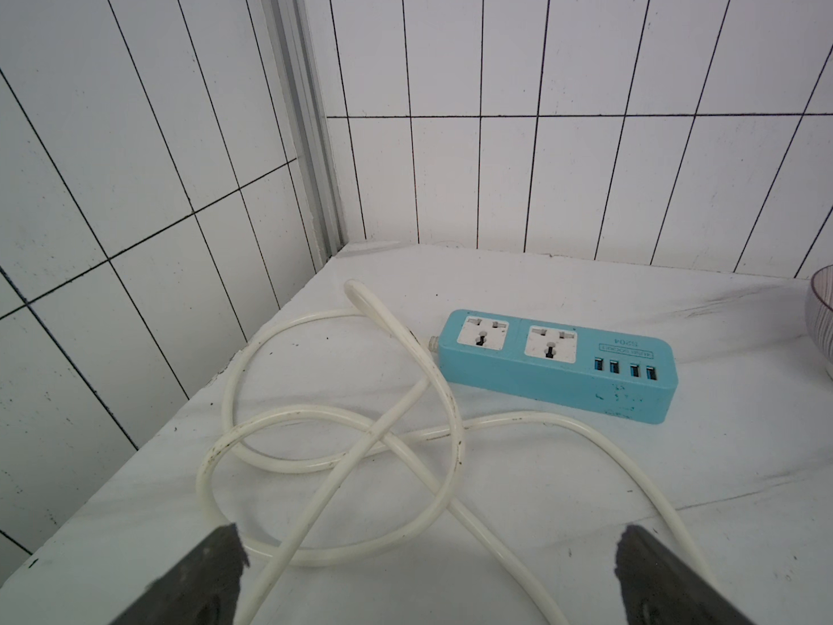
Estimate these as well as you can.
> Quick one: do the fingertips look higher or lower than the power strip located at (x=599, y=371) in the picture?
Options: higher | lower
lower
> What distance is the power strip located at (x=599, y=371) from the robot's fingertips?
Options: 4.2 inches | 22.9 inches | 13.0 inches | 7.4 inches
7.4 inches
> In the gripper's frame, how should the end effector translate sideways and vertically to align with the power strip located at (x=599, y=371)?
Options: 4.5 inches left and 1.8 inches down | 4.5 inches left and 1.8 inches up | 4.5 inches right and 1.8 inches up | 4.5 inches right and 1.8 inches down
4.5 inches right and 1.8 inches down
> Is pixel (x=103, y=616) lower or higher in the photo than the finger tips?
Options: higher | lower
lower
